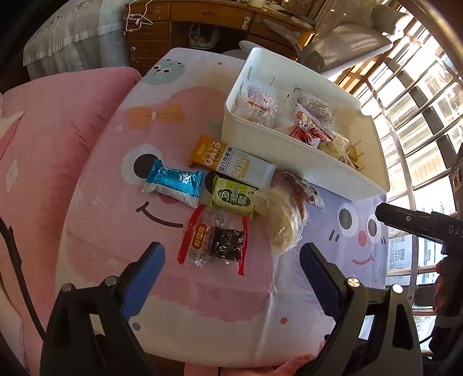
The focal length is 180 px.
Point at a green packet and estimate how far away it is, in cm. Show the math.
Pixel: (232, 196)
Endpoints: (213, 190), (252, 202)
Size in the image = sqrt((252 - 213)**2 + (202 - 190)**2) = 41 px
Real size ~ 5.4 cm
Distance = focal length * real size / size in the image = 180 * 5.4 / 41 = 23.7 cm
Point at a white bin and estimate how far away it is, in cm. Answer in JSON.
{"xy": [267, 144], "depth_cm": 22.3}
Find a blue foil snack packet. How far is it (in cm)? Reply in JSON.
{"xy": [179, 184], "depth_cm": 22.3}
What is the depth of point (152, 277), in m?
0.090
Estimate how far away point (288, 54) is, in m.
0.765
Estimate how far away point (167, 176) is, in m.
0.220
